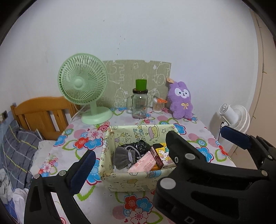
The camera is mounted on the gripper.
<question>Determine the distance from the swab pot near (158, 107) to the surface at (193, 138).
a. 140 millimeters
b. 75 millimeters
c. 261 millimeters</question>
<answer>c.</answer>
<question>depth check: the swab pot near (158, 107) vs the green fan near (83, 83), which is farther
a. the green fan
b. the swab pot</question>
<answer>b.</answer>
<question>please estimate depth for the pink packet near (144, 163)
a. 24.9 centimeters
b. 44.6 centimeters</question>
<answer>a.</answer>
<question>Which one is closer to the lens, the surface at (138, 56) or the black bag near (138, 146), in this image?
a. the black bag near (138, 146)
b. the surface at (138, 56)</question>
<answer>a.</answer>
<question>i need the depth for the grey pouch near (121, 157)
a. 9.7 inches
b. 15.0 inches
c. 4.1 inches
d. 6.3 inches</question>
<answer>a.</answer>
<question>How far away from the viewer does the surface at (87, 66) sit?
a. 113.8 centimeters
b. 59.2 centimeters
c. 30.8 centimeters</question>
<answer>c.</answer>
